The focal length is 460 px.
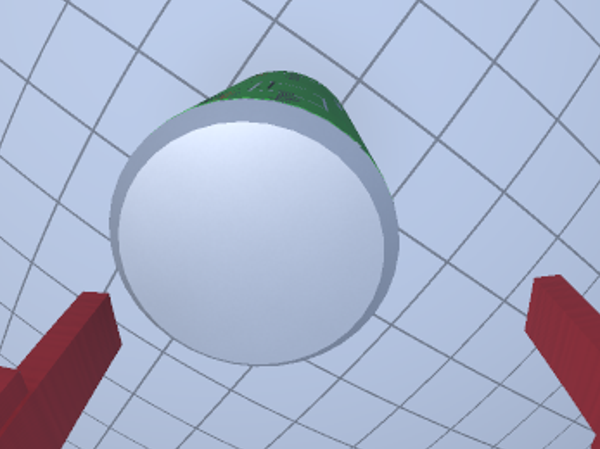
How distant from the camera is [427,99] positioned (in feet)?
0.659

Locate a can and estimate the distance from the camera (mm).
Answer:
(256, 223), 94 mm

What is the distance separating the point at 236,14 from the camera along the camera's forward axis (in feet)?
0.618

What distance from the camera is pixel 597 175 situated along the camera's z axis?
213mm

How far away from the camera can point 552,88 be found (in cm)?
19.7

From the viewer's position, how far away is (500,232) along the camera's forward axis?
226 mm

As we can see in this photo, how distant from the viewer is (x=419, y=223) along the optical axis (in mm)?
224
